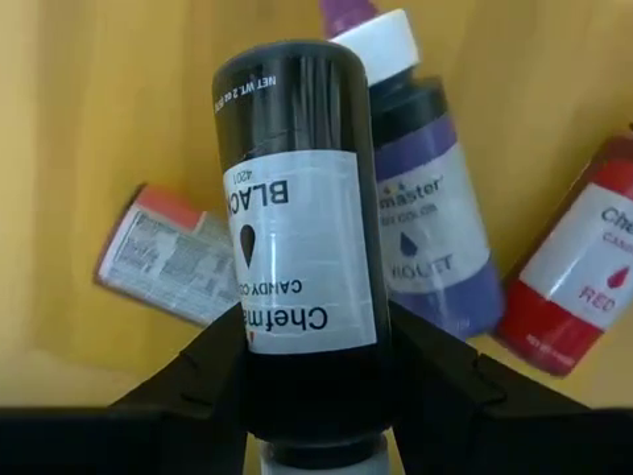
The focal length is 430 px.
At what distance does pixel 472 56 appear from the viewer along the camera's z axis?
140 mm

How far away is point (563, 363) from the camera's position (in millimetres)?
140

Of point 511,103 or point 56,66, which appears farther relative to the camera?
point 511,103

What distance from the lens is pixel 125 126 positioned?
13.1cm

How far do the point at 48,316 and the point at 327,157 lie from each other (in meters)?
0.130

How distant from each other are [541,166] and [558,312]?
5.2 centimetres

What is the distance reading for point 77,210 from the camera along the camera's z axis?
13.7cm

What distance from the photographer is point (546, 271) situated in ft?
0.471

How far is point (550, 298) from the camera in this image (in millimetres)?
140

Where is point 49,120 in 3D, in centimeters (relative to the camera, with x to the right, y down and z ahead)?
(-8.4, -3.7, 12.6)

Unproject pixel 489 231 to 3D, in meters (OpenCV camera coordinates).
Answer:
(0.063, -0.002, 0.164)

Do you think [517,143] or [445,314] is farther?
[517,143]

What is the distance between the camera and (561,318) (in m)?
0.138

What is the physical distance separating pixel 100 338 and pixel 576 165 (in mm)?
185

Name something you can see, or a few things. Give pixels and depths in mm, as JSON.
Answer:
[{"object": "violet bottle", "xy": [427, 213], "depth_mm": 120}, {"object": "black candy-colour bottle", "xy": [296, 213], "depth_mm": 77}, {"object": "red bottle", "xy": [599, 265], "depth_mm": 136}]

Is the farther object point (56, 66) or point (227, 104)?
point (56, 66)

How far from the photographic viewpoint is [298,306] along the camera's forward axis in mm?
77
